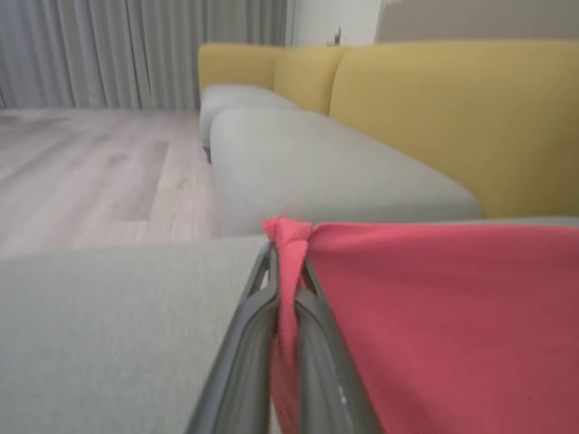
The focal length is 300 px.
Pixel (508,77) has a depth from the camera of 664 mm.
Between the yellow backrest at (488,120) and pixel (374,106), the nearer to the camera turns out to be the yellow backrest at (488,120).
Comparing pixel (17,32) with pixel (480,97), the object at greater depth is pixel (17,32).
